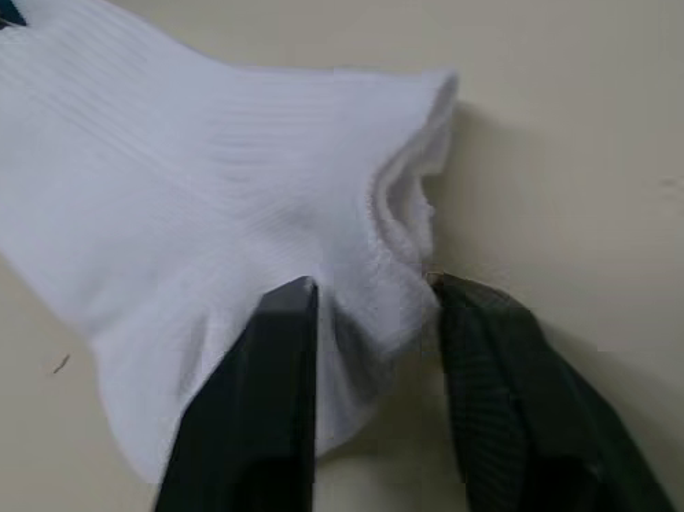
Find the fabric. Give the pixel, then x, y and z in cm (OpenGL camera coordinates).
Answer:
(368, 283), at (0.4, -0.4, -8.8)

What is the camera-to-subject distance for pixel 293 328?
0.07m

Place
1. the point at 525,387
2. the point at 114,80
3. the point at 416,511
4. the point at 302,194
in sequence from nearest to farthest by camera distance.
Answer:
the point at 525,387, the point at 416,511, the point at 302,194, the point at 114,80

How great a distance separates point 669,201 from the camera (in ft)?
0.35

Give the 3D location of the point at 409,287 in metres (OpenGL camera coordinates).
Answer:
(0.010, -0.005, -0.083)

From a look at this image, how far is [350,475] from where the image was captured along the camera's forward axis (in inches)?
3.66

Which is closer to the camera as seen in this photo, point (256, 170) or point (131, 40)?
point (256, 170)

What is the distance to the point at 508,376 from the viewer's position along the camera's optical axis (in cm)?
6.7

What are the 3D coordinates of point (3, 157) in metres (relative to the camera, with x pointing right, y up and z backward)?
(-0.105, 0.031, -0.162)

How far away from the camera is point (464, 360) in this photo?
0.08 metres

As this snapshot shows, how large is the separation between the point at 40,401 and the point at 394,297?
10.1 cm

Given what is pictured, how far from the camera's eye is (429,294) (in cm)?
8.4

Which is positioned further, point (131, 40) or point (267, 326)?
point (131, 40)

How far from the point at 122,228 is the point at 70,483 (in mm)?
60

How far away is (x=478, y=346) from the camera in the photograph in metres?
0.07

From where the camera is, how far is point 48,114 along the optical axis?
16.1cm

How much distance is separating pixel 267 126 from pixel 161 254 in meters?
0.04

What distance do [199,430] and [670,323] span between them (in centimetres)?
8.6
